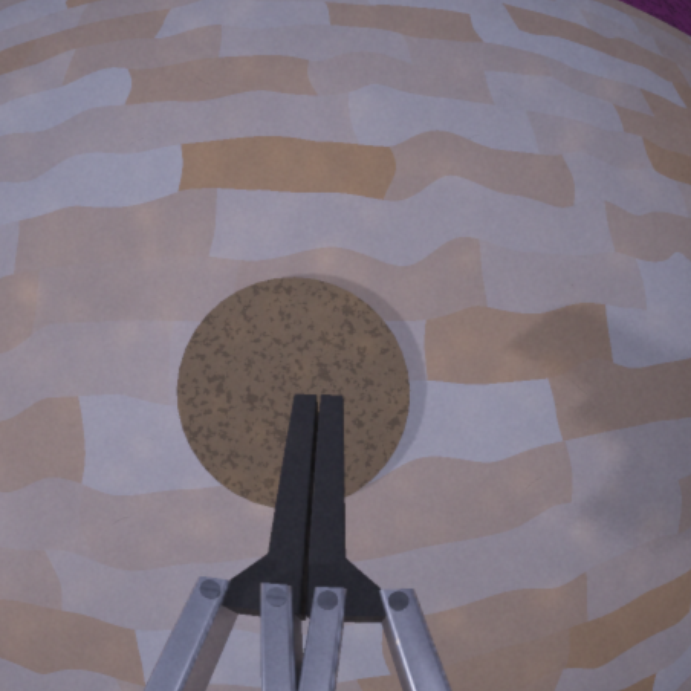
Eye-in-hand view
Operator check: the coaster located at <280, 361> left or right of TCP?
Left, that's it.
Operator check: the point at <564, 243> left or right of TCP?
Right, that's it.
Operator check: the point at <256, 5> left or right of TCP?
Left, that's it.
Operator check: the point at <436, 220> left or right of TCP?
Right, that's it.
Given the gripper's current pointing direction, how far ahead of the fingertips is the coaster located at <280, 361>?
4.1 cm from the fingertips.
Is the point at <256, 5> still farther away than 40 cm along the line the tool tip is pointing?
no
